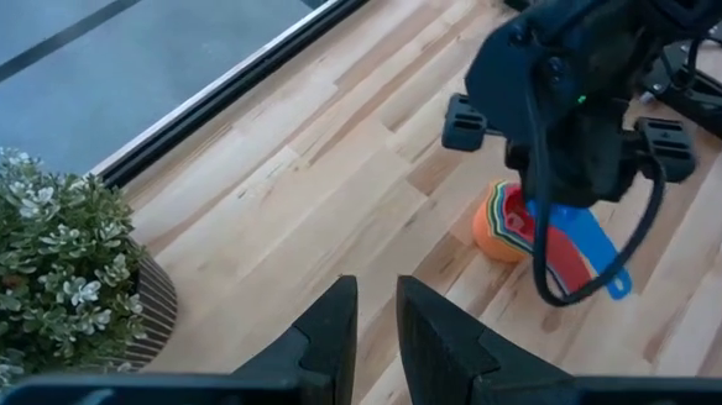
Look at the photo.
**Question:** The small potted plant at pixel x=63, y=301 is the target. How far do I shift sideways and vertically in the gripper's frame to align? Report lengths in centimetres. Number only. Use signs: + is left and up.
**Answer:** 18.0, -7.0

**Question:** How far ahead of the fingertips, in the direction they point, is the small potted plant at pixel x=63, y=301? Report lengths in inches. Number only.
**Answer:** 4.4

